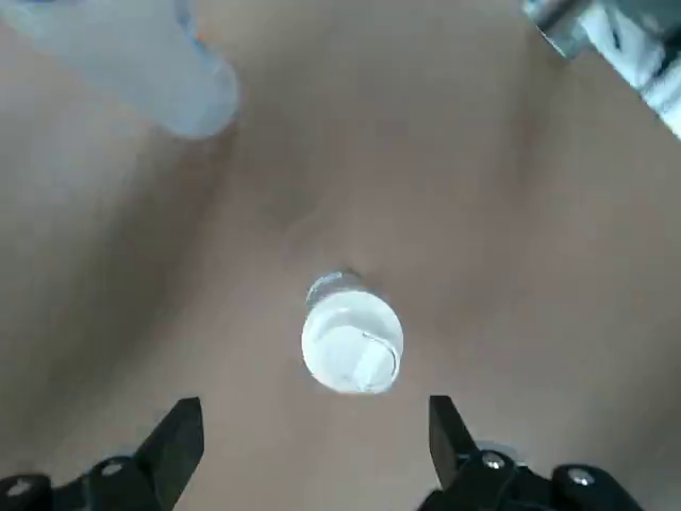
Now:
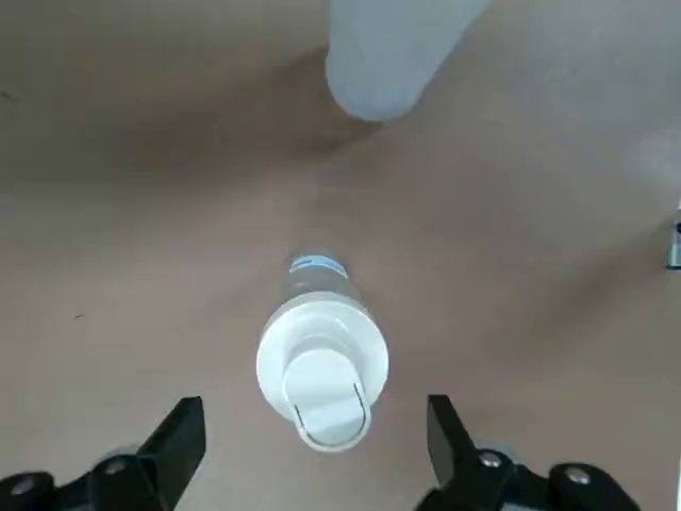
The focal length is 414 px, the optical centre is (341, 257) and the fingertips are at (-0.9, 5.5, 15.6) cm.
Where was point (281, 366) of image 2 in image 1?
[316, 352]
